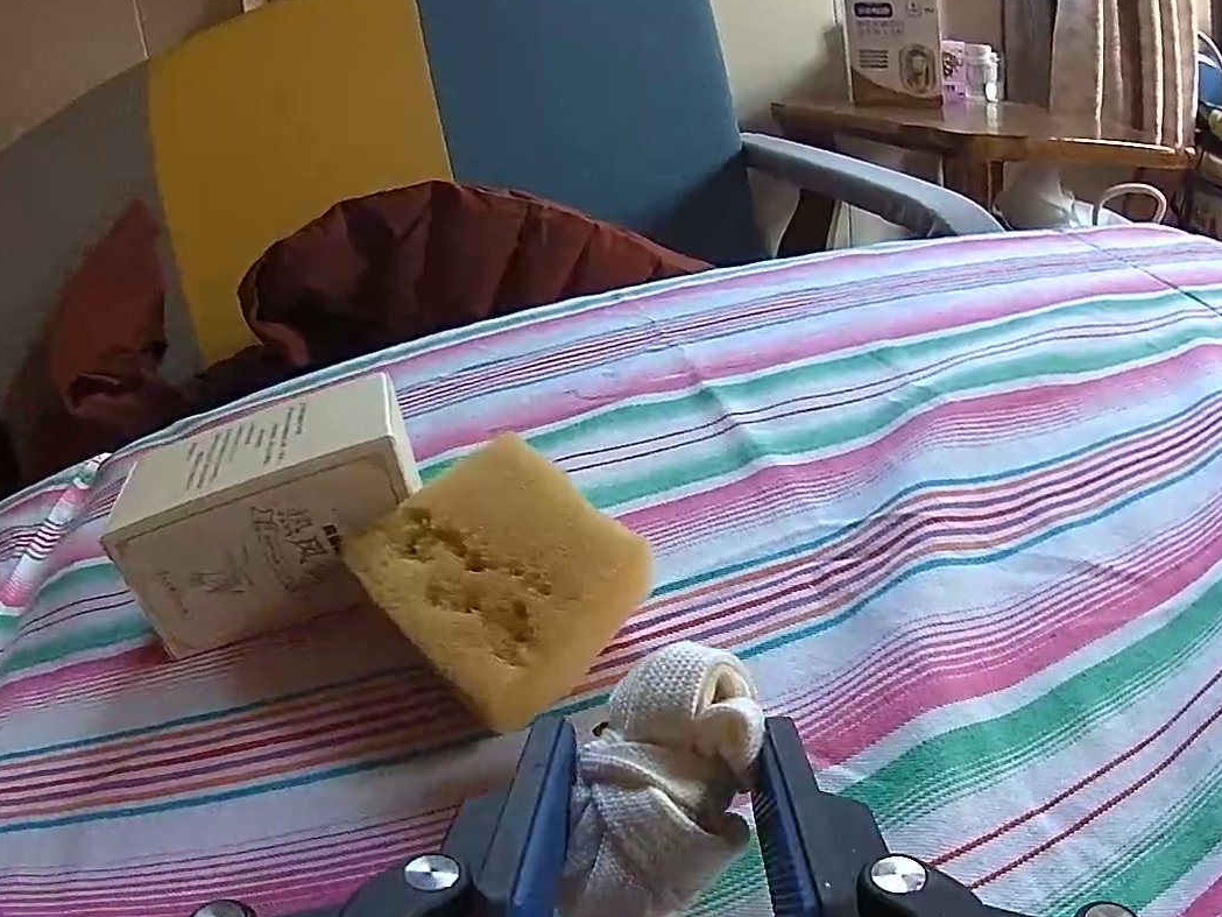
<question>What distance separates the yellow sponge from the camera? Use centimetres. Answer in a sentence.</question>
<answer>The camera is 16.8cm from the yellow sponge.</answer>
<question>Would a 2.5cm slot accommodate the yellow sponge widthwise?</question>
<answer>no</answer>
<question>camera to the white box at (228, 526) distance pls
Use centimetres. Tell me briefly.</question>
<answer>Somewhere near 17.6cm.</answer>
